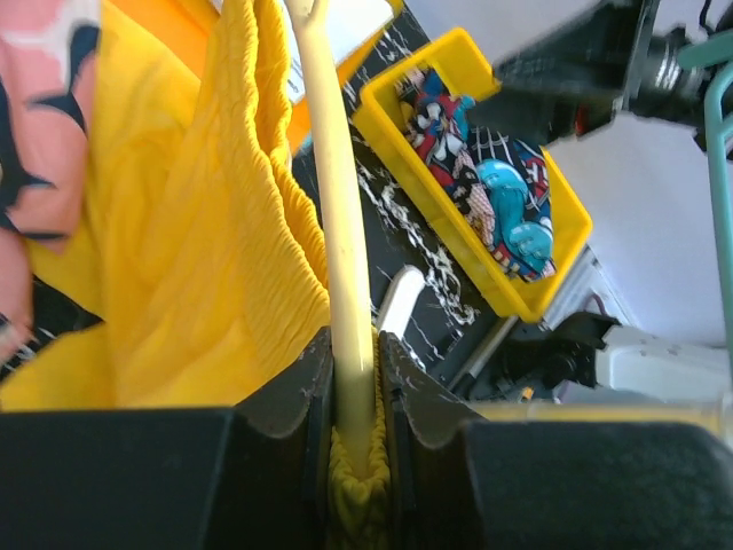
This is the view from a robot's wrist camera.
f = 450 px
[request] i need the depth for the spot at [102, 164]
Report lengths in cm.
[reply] approx. 36.4 centimetres
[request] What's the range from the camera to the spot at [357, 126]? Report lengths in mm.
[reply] approx. 571 millimetres
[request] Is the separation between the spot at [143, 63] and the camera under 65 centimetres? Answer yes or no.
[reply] yes
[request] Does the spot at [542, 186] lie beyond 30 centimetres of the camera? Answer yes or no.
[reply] yes
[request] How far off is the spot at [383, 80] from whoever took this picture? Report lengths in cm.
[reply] approx. 53.8 centimetres
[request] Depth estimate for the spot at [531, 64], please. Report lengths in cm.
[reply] approx. 28.5 centimetres
